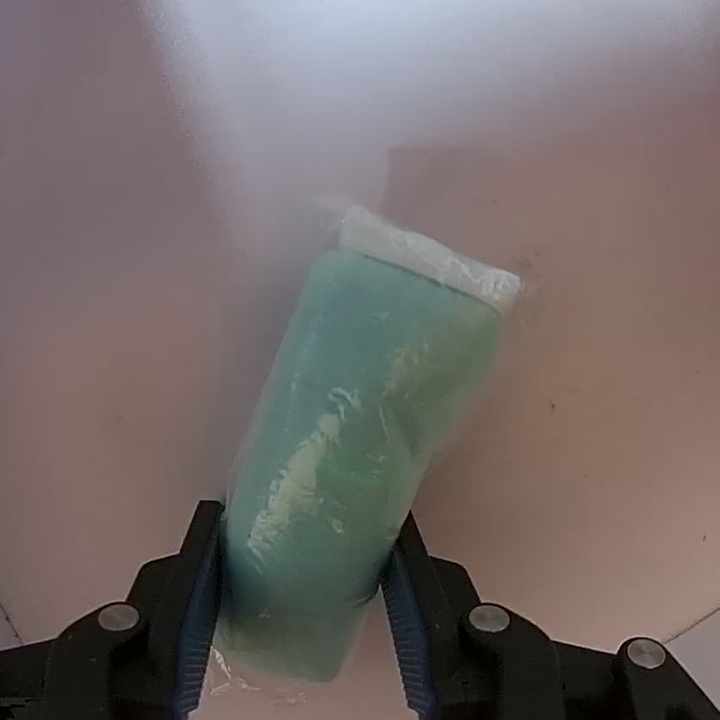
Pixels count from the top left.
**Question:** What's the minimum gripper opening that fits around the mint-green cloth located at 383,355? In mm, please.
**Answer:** 35 mm

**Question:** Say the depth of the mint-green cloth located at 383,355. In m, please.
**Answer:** 0.10 m

